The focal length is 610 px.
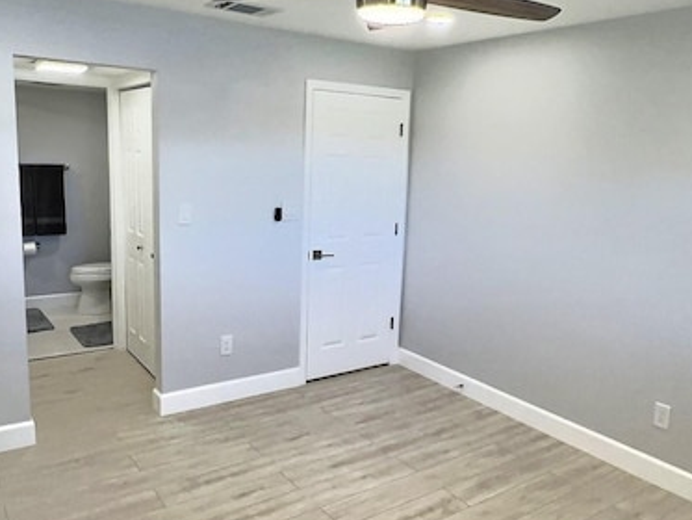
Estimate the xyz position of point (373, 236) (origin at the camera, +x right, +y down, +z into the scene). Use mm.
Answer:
(214, -178, 4615)

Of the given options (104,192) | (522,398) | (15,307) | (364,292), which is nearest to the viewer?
(15,307)

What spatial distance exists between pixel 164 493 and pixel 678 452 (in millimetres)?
2616

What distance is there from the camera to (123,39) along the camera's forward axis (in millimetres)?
3373

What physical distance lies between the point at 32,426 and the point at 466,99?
3.34 metres

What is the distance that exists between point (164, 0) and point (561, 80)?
2266 millimetres

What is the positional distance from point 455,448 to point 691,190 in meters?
1.90

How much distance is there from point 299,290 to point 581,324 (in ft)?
6.18

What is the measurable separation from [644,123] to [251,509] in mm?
2778

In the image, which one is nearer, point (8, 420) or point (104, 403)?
point (8, 420)

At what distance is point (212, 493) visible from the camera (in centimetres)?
305

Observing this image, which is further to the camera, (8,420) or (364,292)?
(364,292)

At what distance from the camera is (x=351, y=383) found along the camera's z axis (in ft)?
14.8

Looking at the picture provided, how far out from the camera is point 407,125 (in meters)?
4.59

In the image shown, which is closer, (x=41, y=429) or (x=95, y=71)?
(x=41, y=429)

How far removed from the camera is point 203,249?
3866 mm

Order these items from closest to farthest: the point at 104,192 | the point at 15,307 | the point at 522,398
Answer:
1. the point at 15,307
2. the point at 522,398
3. the point at 104,192

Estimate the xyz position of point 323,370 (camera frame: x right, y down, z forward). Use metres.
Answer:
(-0.16, 0.82, 4.56)

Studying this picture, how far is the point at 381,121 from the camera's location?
4459mm

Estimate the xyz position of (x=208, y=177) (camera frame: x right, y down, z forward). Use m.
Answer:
(-0.85, -0.51, 3.81)

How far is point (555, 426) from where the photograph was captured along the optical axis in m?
3.73

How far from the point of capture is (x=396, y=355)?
492 centimetres

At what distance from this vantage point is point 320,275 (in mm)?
4416
